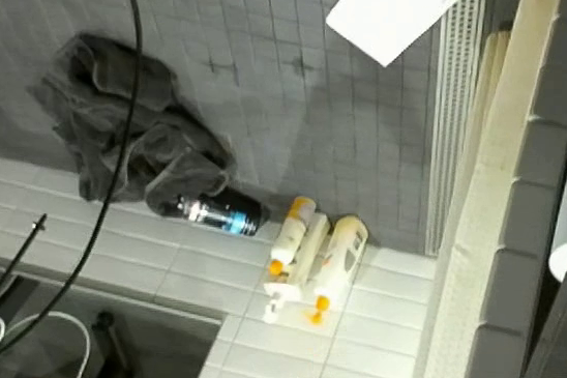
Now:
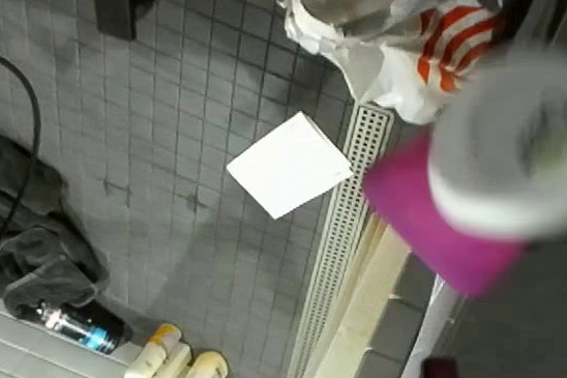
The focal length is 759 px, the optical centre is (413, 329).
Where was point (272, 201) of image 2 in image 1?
[377, 47]
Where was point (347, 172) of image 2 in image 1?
out of view
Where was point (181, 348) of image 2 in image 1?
[318, 218]
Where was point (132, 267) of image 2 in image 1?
[255, 146]
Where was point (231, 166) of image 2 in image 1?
[329, 18]
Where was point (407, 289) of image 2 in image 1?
[546, 107]
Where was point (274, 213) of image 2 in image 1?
[383, 61]
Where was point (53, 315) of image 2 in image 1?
[193, 207]
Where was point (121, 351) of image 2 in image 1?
[263, 231]
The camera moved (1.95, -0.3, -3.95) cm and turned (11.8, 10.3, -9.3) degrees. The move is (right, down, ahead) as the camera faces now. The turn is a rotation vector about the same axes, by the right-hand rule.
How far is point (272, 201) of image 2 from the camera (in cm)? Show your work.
In image 1: (377, 47)
Lens distortion: small
Without the rotation = (377, 47) rotated by (-11.8, -10.3, 9.3) degrees = (276, 198)
Parallax in x = 276 − 272 = 4 px, too small to triangulate
Estimated depth ≈ 153.0 cm
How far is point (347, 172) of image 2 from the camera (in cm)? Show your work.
In image 1: out of view, so can't triangulate
Estimated depth ≈ 142.5 cm
